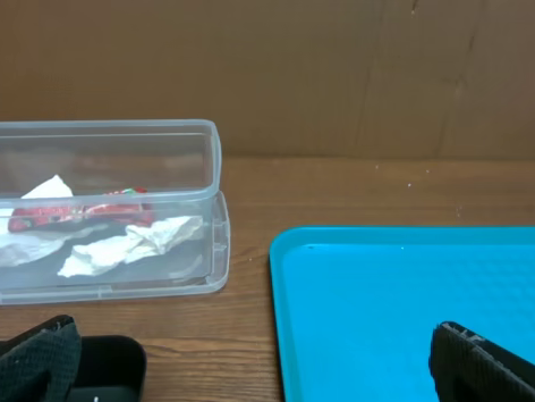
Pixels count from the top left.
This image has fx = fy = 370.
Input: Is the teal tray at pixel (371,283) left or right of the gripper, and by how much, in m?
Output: right: 0.11
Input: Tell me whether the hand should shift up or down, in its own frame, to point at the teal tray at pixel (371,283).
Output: down
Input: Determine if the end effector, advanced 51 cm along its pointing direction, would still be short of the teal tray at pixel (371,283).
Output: No.
